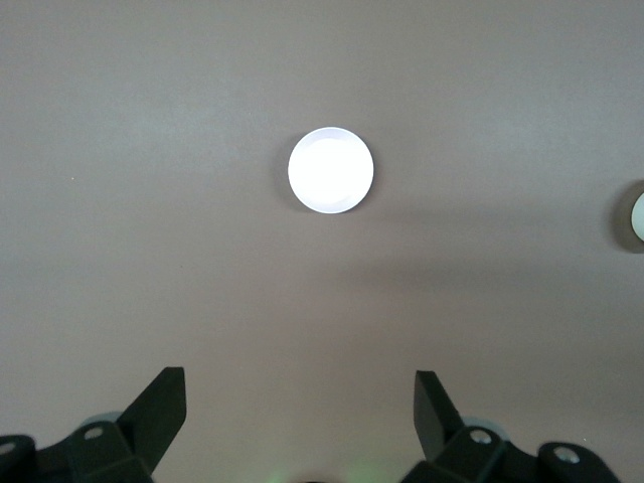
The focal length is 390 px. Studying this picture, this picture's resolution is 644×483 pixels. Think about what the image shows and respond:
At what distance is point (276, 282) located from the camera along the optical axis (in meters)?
0.620

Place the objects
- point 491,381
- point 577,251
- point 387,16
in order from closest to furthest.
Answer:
point 387,16 → point 577,251 → point 491,381

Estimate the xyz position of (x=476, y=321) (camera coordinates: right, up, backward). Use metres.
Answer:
(0.248, -0.124, -0.637)

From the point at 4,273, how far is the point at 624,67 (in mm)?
992

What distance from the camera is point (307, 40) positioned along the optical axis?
555 millimetres

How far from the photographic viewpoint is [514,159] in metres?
0.590

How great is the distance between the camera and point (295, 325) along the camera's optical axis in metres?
0.634

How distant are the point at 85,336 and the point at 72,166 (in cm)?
27.3

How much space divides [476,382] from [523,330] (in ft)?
0.387

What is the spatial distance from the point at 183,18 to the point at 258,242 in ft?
1.099

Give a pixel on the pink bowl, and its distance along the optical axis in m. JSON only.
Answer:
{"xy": [330, 169], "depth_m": 0.585}

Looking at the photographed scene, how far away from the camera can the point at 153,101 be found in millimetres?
566

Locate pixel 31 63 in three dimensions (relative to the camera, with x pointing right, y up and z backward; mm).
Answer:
(-419, 260, -553)

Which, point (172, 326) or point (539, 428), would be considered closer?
point (172, 326)

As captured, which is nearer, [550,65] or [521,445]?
[550,65]

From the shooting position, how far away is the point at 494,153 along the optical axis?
23.15 inches

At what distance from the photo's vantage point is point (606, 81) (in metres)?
0.570

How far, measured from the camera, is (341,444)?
2.216 feet
